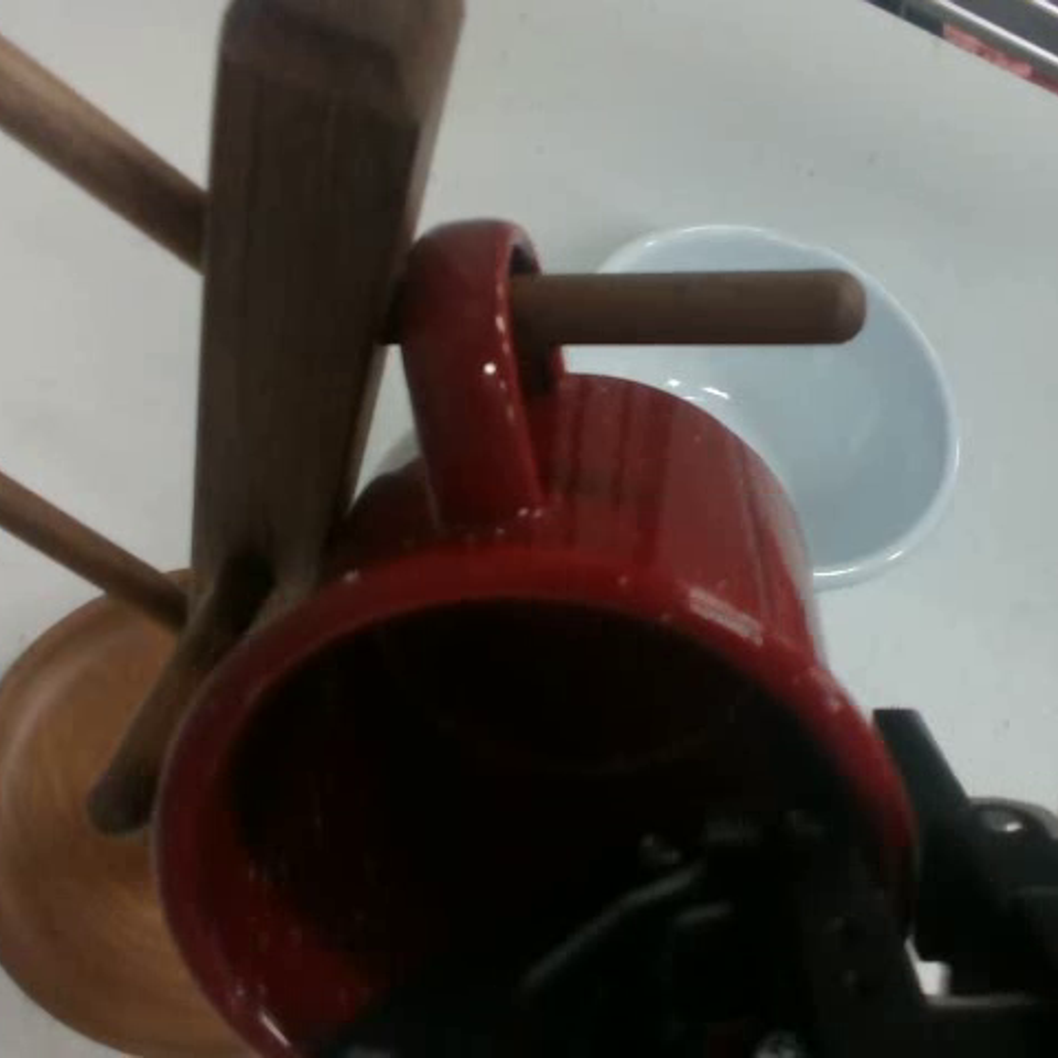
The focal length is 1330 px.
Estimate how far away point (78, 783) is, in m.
0.38
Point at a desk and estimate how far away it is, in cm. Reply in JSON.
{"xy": [660, 113], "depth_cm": 57.6}
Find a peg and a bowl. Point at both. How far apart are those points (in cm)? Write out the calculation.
Peg: pixel (704, 305), depth ~ 16.0 cm
Bowl: pixel (880, 422), depth ~ 47.4 cm
Gap across the image ~ 7.9 cm
Depth gap = 47.4 - 16.0 = 31.4 cm
Distance = sqrt(gap across the image**2 + depth gap**2) = sqrt(7.9**2 + 31.4**2) = 32.4 cm
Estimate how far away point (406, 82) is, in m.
0.13
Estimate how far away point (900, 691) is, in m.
0.48
